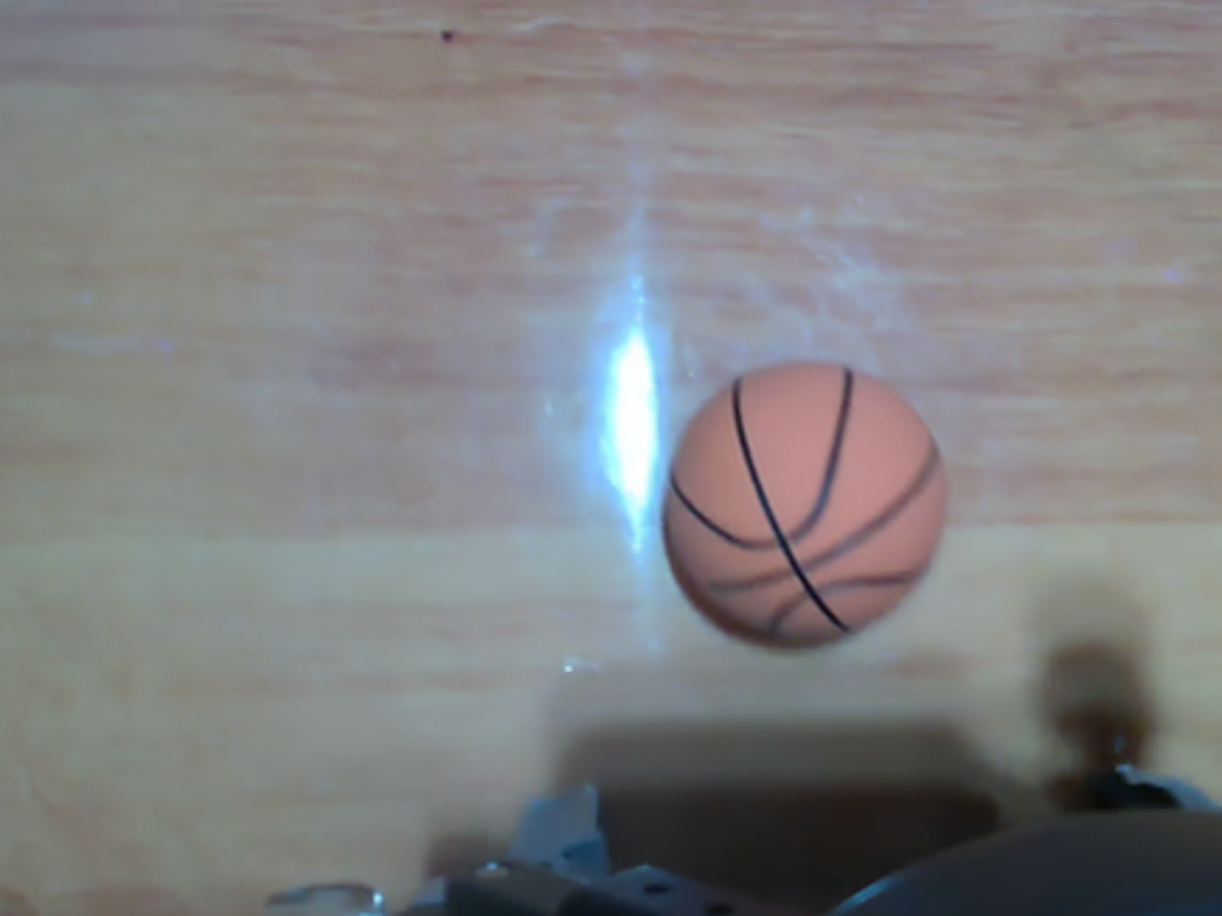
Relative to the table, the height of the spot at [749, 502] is 55 mm.
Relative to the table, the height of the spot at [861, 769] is 0 mm.
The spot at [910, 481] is 53 mm above the table.
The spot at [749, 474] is 54 mm above the table.
